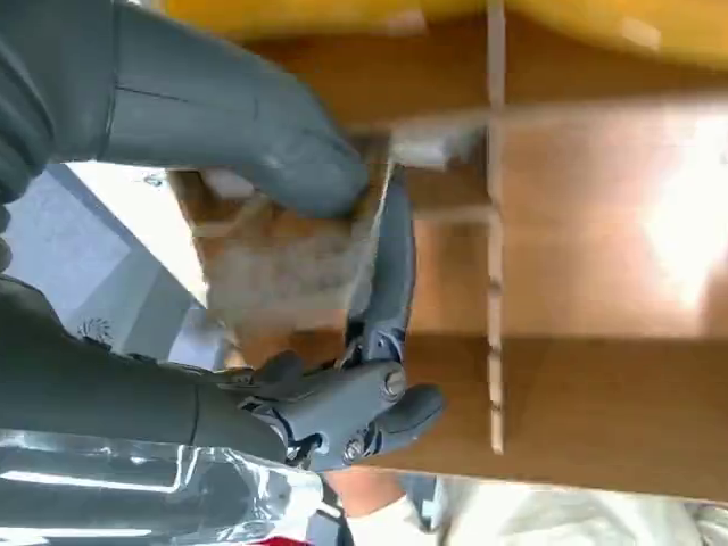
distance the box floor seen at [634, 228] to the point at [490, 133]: 8 cm
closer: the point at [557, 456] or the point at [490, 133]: The point at [490, 133]
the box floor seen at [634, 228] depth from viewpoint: 17 cm
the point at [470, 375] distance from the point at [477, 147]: 10 cm
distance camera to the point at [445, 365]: 21 cm
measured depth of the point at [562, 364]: 20 cm
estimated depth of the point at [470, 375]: 21 cm
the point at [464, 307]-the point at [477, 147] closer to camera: The point at [477, 147]
